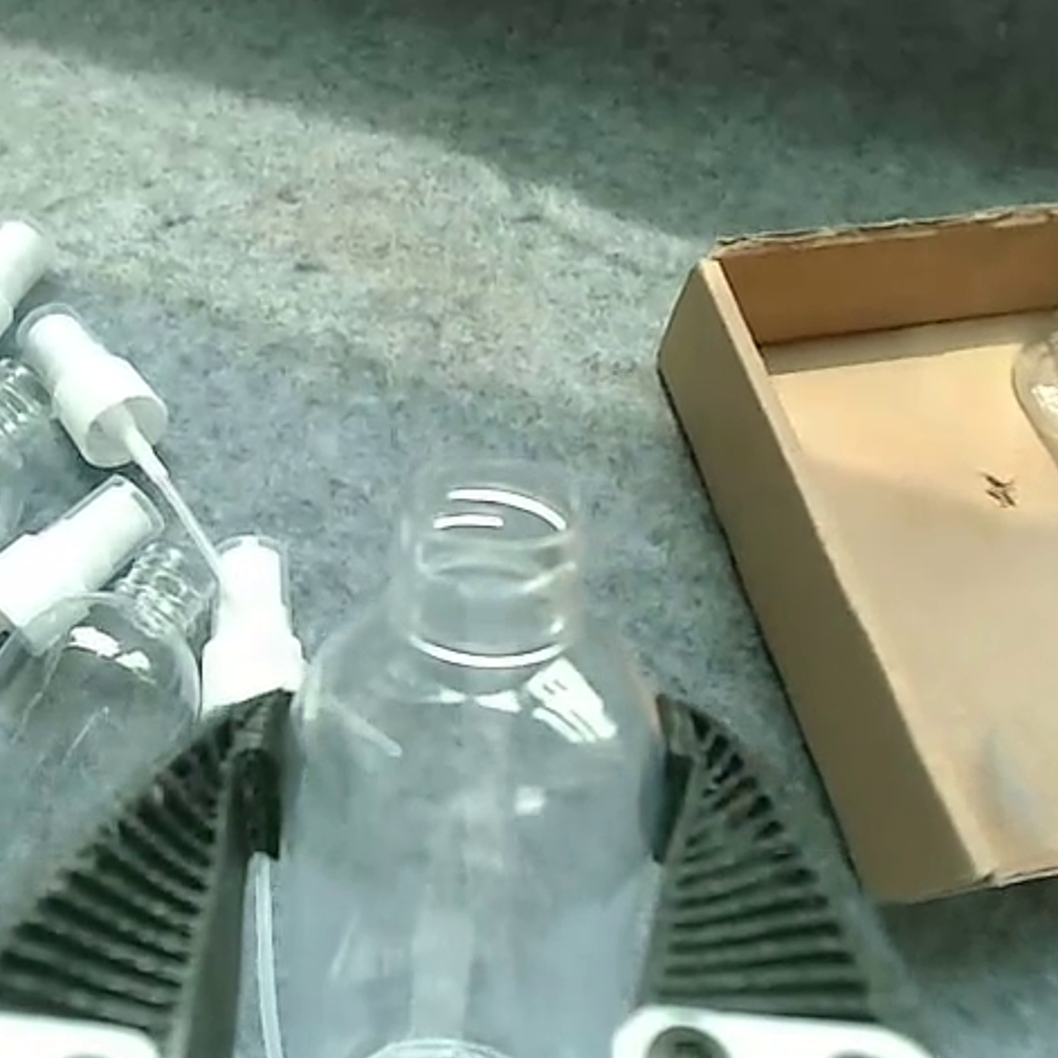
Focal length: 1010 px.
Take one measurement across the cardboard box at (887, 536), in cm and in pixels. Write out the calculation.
Actual size ~ 16.9 cm
Endpoints: (887, 223), (887, 901)
Apparent size = 901 - 223 = 678 px
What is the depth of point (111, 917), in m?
0.086
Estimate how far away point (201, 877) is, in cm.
9.4
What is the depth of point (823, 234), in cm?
26.1
